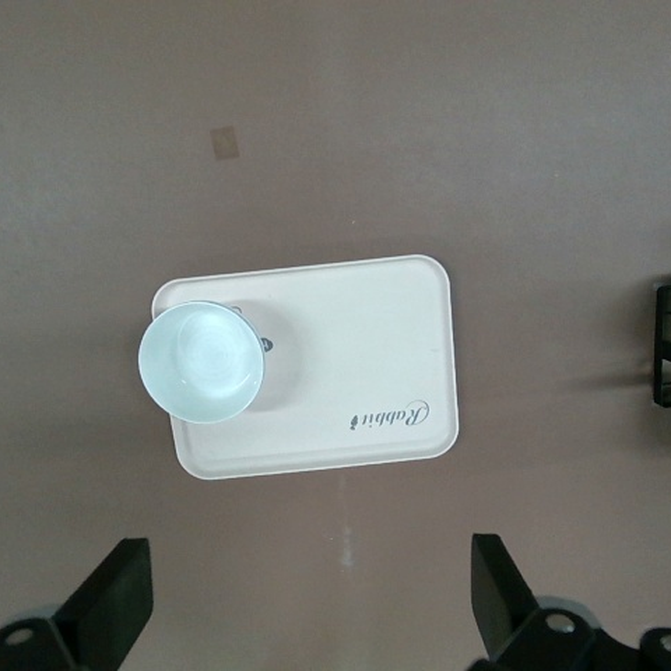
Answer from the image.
In which direction and by how much should the end effector translate sideways to align with the light blue cup at pixel (x=199, y=350)?
Left 14.2cm

how far forward must the claw go to be level with the light blue cup at pixel (x=199, y=350)
Roughly 39.1cm

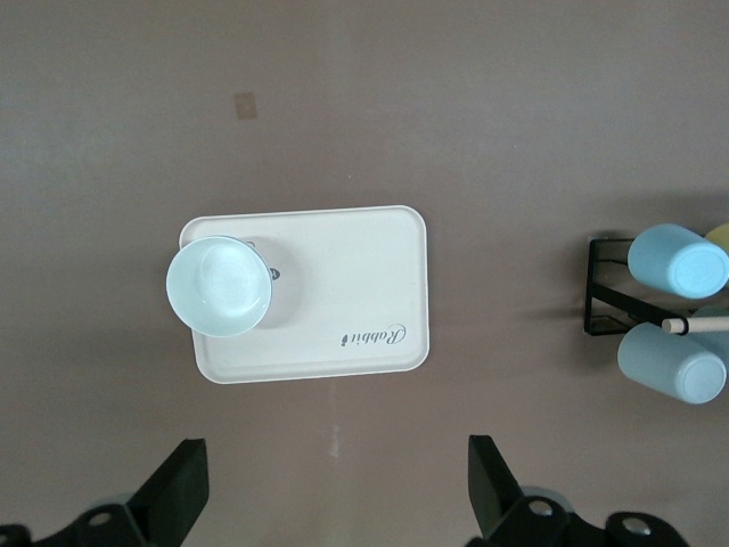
In which direction and by how much should the end effector translate sideways to align with the light blue cup at pixel (x=672, y=259)?
Right 31.0cm

how far forward must the claw go to be level with the light blue cup at pixel (x=672, y=259)
Roughly 27.4cm

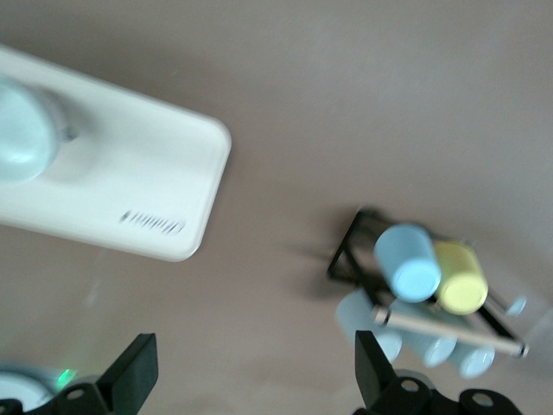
In which direction and by how much should the end effector translate sideways to align with the yellow cup at pixel (x=461, y=293)?
Right 24.0cm

how far forward must the claw go to be level with the light blue cup at pixel (x=403, y=250)
Roughly 24.3cm

